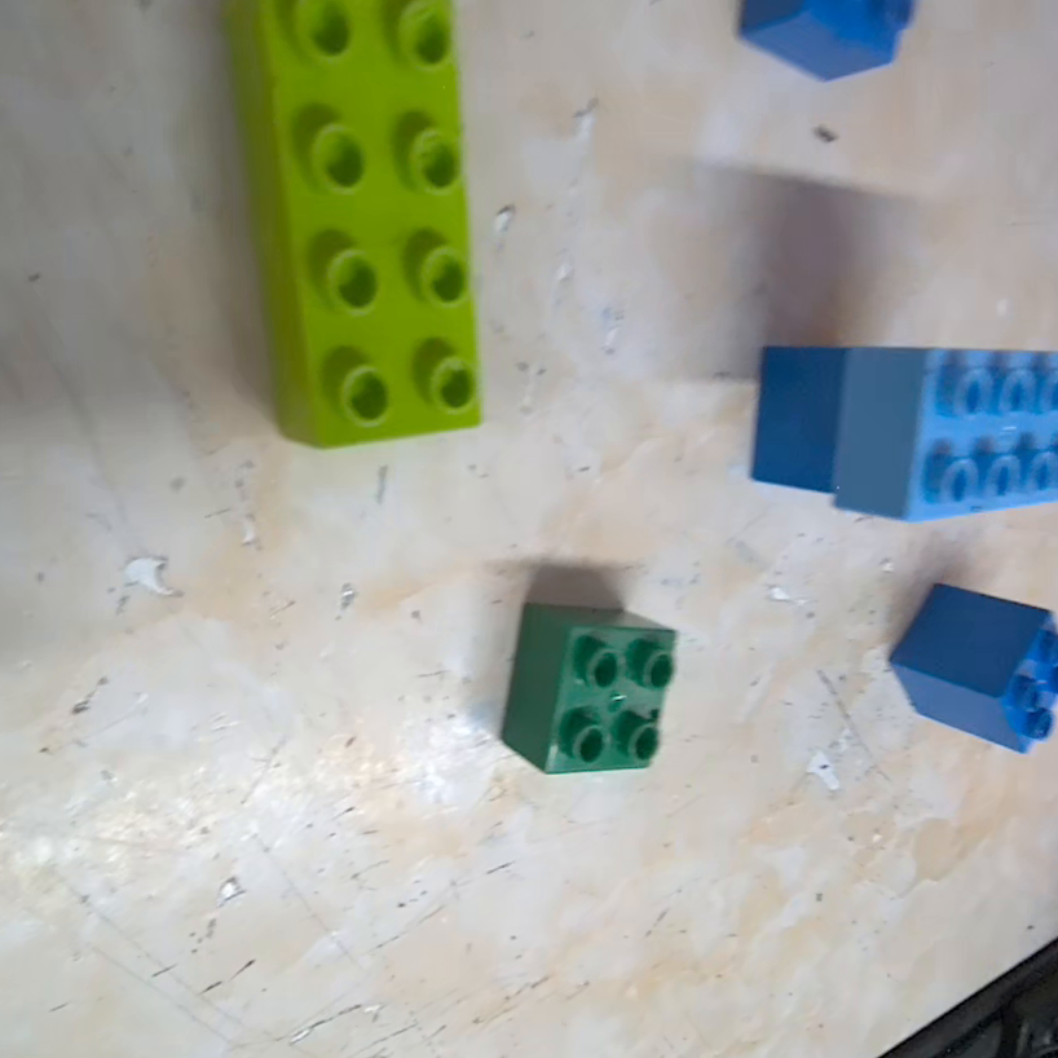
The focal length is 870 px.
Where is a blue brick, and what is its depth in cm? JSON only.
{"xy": [981, 662], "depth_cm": 26.5}
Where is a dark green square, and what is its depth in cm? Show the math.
Position in the image: (593, 668)
Endpoints: (512, 679), (661, 705)
Apparent span = sqrt((661 - 512)^2 + (705 - 679)^2) = 151 px
Actual span: about 3.5 cm
Distance = focal length * actual span / apparent span = 870 * 3.5 / 151 = 20.2 cm
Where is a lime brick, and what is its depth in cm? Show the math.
Position in the image: (343, 43)
Endpoints: (254, 208), (464, 191)
Apparent span = sqrt((464 - 254)^2 + (208 - 191)^2) = 211 px
Actual span: about 3.3 cm
Distance = focal length * actual span / apparent span = 870 * 3.3 / 211 = 13.6 cm
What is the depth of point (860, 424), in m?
0.179
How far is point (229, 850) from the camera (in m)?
0.171
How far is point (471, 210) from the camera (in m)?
0.167
